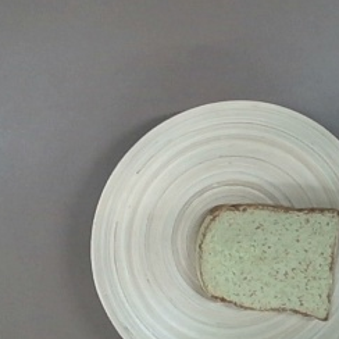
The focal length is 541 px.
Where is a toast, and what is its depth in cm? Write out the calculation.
Position in the image: (271, 259)
Edge pixels: (198, 249), (334, 265)
Apparent span = sqrt((334 - 198)^2 + (265 - 249)^2) = 137 px
Physical span: about 14.2 cm
Depth = focal length * physical span / apparent span = 541 * 14.2 / 137 = 56.1 cm
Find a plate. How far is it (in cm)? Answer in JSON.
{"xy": [146, 247], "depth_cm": 56.7}
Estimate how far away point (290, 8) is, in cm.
58.3
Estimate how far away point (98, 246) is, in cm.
54.7
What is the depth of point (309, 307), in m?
0.559
